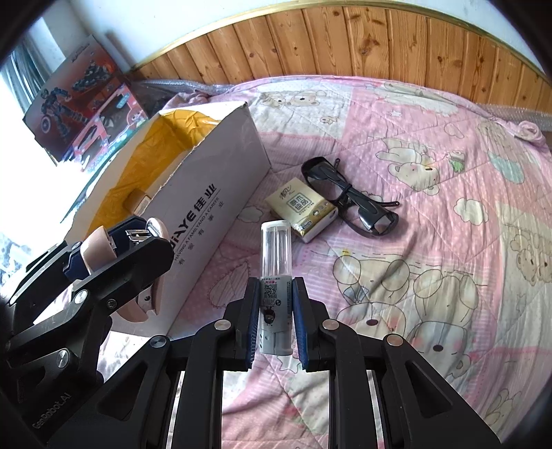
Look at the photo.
Tell me how far into the scene the spot at pixel (95, 228) sits, measured from the camera.
11 inches.

How far from the camera would you say the spot at pixel (239, 280) is?
10 inches.

Which one is less deep in the scene, the spot at pixel (383, 363) or the spot at pixel (268, 390)?
The spot at pixel (383, 363).

Say whether the spot at pixel (220, 132) is located less than 15 inches from the camera that shot this. True or false?
True.

